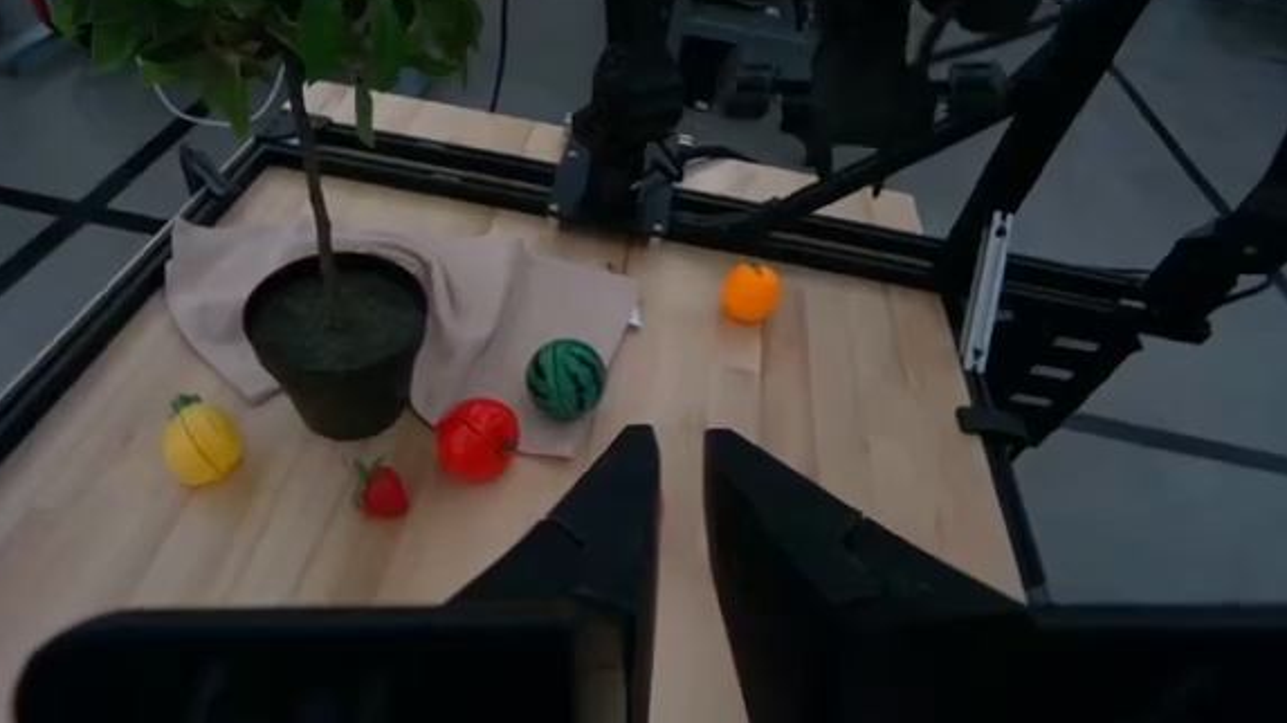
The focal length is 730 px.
- To keep the yellow fruit at [198, 441] in the shot while discarding one half, left or right, which half goes?
- right
- Would a coin placed midway between the yellow fruit at [198, 441] and the red fruit at [479, 434] be on the left of the red fruit at [479, 434] in the photo?
- yes
- If the goal is to get the potted plant farther from the photo's vertical midline, should I tap its right or left side?
- right
- In a coordinate system for this image where y increases upward, would the small strawberry at [382, 501] get a lower y value than the potted plant?
- yes
